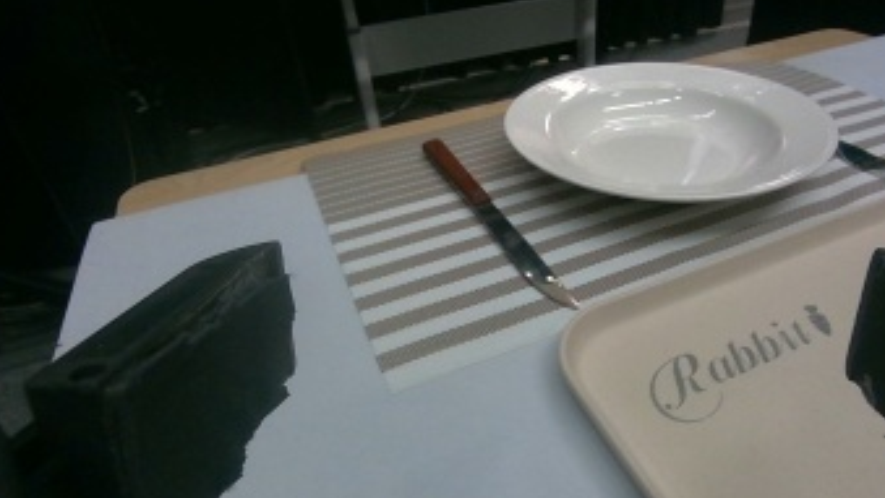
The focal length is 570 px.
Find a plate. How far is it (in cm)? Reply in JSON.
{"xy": [648, 131], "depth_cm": 42.5}
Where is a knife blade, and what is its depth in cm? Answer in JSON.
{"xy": [533, 269], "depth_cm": 30.7}
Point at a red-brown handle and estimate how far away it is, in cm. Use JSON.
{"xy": [445, 162], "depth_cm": 39.9}
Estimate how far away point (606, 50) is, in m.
2.508
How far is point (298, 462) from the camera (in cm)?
22.1
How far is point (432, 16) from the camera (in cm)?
171.8
